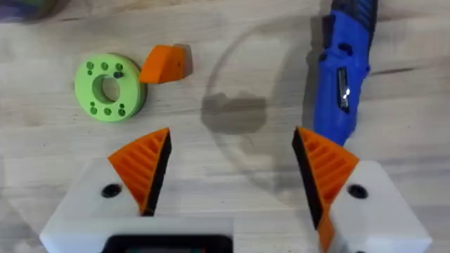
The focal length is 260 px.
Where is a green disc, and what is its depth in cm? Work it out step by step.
Pixel: (107, 65)
Edges: (94, 56), (124, 118)
Apparent span = √((124 - 94)² + (118 - 56)²) = 69 px
Physical span ≈ 8.6 cm
Distance from the camera = focal length · physical span / apparent span = 260 · 8.6 / 69 = 32.4 cm
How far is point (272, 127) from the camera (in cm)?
33.6
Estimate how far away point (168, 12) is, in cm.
31.9
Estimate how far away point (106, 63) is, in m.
0.327
